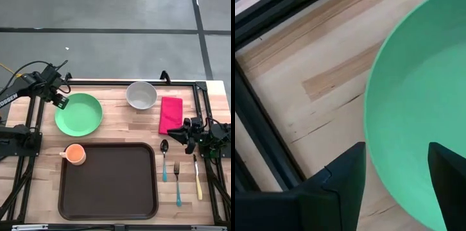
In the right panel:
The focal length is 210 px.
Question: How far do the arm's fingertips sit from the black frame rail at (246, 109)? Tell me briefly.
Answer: Right now, the black frame rail at (246, 109) is 20.5 cm from the gripper tips.

